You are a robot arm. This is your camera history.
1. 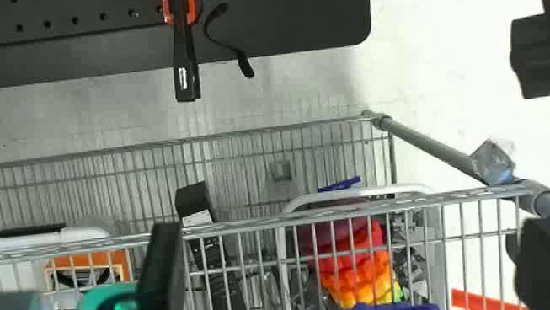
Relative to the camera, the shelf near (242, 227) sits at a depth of 65.9 centimeters.
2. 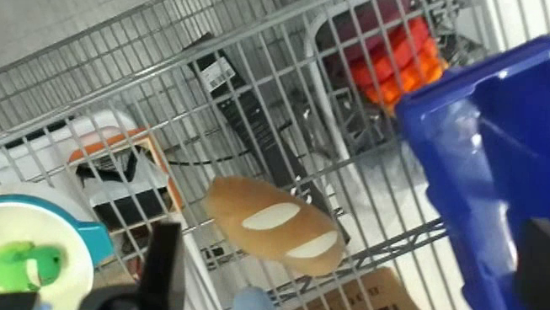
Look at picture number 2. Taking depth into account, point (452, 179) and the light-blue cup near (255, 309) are 20.5 centimeters apart.
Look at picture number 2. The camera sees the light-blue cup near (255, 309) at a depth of 55.1 centimeters.
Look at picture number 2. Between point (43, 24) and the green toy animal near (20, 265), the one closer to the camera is the green toy animal near (20, 265).
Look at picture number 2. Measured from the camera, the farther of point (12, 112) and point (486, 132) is point (12, 112).
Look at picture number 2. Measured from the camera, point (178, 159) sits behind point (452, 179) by 72.6 centimeters.
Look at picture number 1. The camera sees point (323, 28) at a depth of 57.0 centimeters.
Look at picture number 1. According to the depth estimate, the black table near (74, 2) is 55.8 centimeters from the camera.
